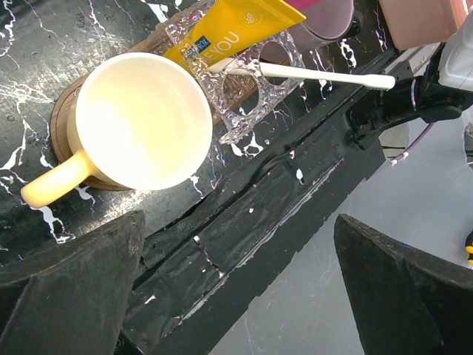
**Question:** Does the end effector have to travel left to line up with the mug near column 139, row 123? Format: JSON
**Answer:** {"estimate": true}

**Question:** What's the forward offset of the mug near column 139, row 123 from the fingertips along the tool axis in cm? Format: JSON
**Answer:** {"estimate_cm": 6.9}

